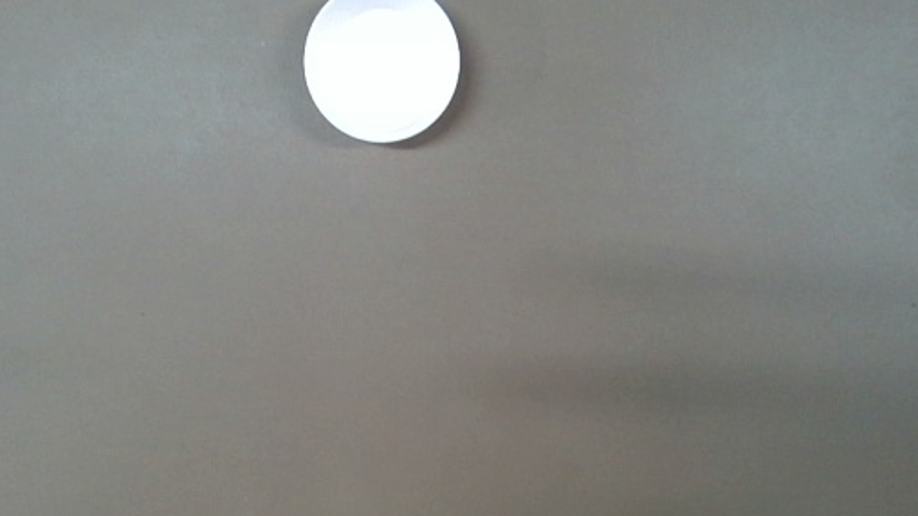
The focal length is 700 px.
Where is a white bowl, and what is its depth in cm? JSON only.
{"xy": [383, 60], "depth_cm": 56.3}
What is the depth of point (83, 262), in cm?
61.4
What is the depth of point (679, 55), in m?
0.563
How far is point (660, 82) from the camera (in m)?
0.568
